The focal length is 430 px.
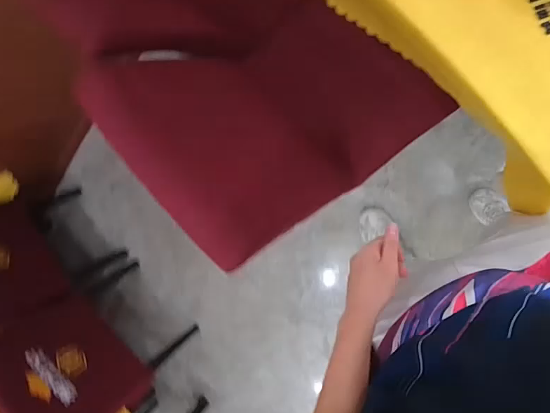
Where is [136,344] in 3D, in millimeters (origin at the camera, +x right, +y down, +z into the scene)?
(-600, 515, 1653)

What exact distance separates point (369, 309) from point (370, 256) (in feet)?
0.251

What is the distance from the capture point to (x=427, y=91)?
0.910 meters

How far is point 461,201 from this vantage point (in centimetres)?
131.2

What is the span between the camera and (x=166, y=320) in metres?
1.713

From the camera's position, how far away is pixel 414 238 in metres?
1.404

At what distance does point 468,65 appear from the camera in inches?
23.97

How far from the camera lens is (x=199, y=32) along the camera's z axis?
790mm

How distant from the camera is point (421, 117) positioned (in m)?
0.921

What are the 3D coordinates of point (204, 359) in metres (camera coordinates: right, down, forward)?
(-0.322, 0.618, 1.742)

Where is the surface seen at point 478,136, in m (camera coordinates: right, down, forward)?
(0.650, -0.254, 1.303)

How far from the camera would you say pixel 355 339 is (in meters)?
0.484

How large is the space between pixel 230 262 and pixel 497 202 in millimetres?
1003

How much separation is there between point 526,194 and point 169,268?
1.382m

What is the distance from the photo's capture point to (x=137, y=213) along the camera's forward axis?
5.847 ft
